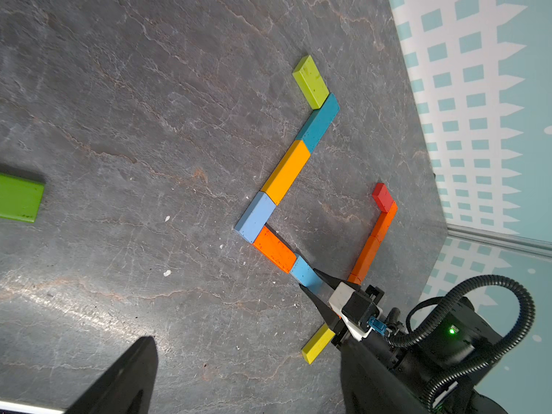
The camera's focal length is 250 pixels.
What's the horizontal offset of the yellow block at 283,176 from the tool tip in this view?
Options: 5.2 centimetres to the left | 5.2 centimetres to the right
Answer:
5.2 centimetres to the right
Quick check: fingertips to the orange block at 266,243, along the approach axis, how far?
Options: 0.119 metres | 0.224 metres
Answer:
0.224 metres
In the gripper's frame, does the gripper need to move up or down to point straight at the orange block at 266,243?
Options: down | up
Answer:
down
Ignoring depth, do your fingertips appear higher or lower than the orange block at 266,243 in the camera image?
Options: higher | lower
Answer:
lower
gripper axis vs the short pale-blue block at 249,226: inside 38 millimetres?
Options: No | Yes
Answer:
No
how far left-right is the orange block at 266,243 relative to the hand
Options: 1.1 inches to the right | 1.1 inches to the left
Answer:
1.1 inches to the right
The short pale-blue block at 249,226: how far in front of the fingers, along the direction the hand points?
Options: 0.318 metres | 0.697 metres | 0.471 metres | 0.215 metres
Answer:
0.215 metres
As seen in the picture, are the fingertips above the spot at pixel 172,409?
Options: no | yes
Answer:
yes
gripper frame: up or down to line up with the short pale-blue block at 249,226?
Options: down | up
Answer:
down
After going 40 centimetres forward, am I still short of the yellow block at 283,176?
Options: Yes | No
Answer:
No
